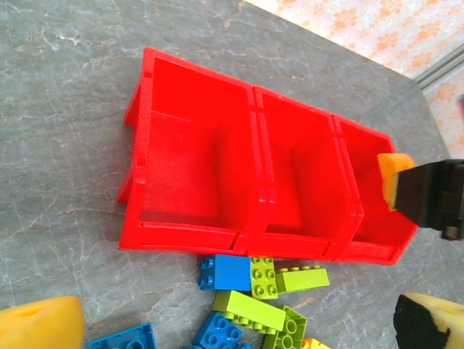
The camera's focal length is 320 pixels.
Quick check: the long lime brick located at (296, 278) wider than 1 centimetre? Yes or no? Yes.
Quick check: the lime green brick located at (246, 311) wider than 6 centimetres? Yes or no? No.
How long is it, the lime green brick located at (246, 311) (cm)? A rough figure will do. 7 centimetres.
